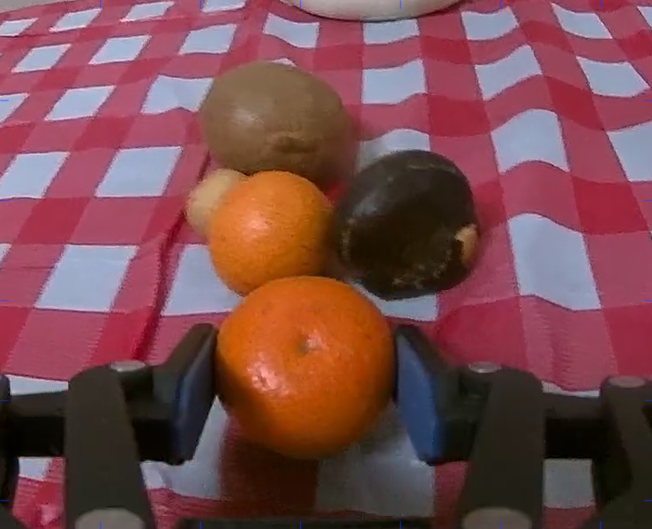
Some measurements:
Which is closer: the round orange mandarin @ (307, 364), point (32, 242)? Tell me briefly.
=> The round orange mandarin @ (307, 364), I think.
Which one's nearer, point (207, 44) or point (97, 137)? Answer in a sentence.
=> Point (97, 137) is in front.
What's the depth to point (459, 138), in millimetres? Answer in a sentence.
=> The camera is 253 millimetres from point (459, 138).
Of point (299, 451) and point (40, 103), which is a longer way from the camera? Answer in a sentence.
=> Point (40, 103) is farther.
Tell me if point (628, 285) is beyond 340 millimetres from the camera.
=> no
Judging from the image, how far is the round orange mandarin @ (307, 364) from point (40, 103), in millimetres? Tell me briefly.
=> Somewhere around 265 millimetres.
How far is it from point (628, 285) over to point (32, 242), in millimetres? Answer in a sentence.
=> I'd say 210 millimetres.
